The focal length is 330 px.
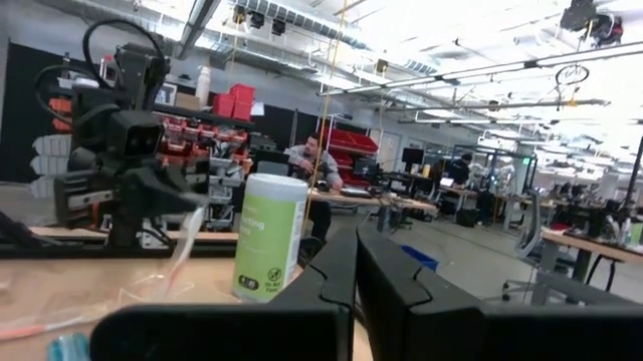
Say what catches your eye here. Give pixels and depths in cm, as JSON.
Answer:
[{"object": "table", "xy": [377, 201], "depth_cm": 280.9}]

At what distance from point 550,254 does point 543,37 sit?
3.272m

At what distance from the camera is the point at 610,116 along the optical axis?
213.87 inches

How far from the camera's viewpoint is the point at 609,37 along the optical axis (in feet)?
12.382

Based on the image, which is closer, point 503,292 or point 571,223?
point 571,223

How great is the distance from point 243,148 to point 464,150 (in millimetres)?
4909

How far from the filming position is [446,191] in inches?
239.98

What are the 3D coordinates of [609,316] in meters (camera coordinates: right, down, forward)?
(0.031, 0.014, 0.034)

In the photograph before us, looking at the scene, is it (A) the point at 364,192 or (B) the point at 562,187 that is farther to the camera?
(B) the point at 562,187

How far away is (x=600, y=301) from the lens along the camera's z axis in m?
2.049

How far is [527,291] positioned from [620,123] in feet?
14.016

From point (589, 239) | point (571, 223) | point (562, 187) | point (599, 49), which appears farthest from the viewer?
point (562, 187)

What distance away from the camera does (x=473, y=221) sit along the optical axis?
6.175m

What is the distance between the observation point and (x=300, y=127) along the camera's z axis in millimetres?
5097

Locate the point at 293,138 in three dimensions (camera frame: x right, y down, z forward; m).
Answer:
(-0.448, -0.660, 4.986)

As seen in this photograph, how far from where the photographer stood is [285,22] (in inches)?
183.37

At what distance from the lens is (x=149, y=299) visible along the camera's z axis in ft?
1.657

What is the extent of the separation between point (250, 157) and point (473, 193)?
16.044 ft
